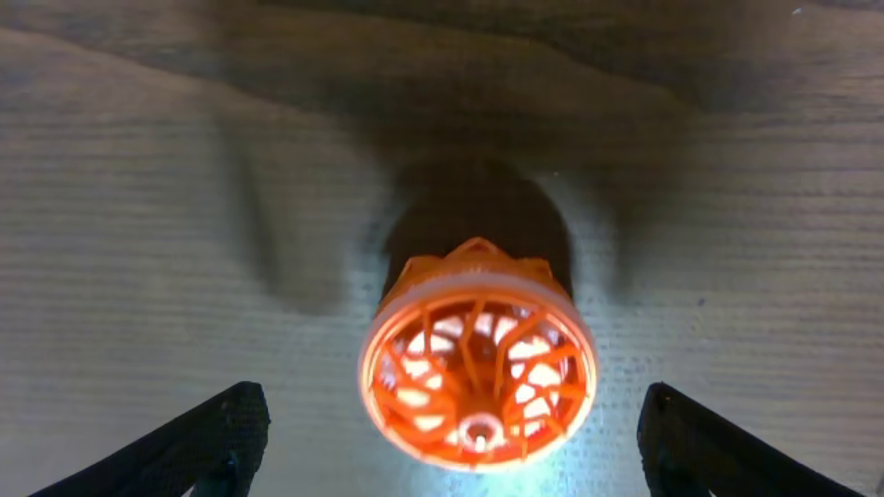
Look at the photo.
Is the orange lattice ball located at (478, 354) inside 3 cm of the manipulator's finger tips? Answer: Yes
